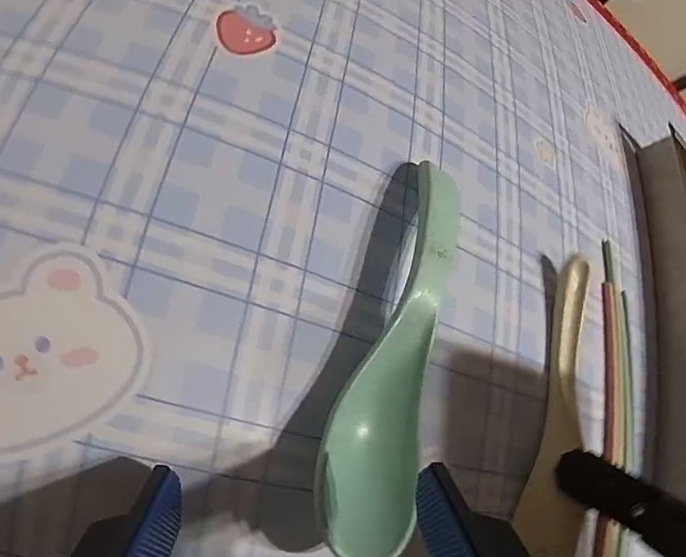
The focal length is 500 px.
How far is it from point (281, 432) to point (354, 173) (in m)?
0.10

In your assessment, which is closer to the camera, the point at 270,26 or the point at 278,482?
the point at 278,482

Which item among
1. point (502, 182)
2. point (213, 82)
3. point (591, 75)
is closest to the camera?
point (213, 82)

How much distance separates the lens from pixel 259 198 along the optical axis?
15.8 cm

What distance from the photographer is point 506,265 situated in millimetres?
213

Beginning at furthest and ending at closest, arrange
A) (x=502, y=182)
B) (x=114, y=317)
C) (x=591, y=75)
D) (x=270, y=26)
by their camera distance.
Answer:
(x=591, y=75) > (x=502, y=182) > (x=270, y=26) > (x=114, y=317)

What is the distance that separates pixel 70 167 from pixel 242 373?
80 mm

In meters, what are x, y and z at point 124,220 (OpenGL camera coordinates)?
(-0.062, 0.018, -0.133)

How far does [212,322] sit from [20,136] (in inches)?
3.25

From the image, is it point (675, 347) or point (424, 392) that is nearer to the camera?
point (424, 392)

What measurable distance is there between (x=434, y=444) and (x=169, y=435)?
0.304 feet

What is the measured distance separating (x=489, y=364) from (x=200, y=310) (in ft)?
0.38

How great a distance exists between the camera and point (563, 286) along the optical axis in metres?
0.23

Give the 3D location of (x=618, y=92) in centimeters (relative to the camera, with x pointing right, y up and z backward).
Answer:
(24.5, 17.2, -37.6)

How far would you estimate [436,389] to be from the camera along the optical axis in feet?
0.57

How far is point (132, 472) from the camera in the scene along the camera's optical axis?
115 millimetres

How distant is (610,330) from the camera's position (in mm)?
248

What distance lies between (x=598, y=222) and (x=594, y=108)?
4.45 inches

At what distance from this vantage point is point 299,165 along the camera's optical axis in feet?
0.56

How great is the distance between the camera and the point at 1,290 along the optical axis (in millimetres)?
110

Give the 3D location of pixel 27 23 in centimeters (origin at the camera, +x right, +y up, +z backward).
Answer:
(-10.4, 9.3, -13.1)

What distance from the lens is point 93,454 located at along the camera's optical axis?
111 millimetres

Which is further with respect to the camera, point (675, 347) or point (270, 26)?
point (675, 347)
